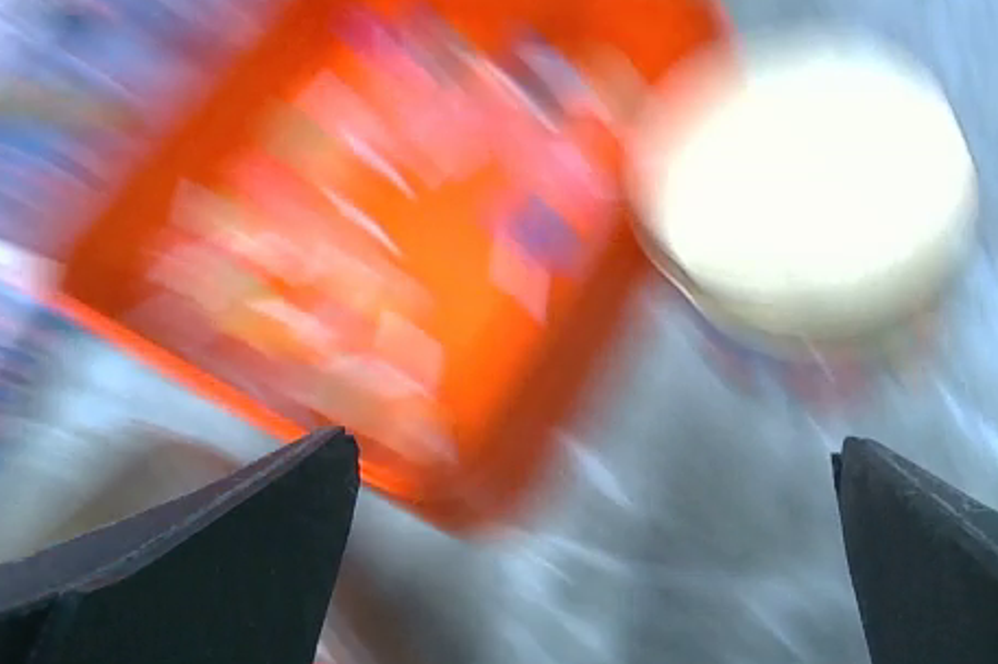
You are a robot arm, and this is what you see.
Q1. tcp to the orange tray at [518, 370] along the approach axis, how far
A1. About 7.5cm.

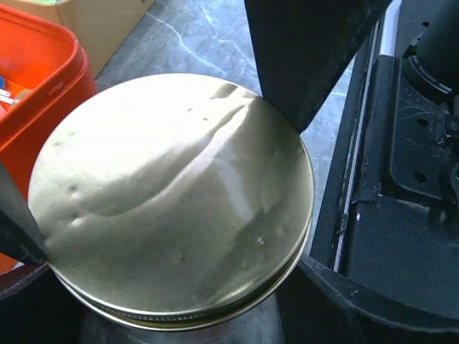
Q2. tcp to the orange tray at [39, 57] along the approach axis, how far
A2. About 8.3cm.

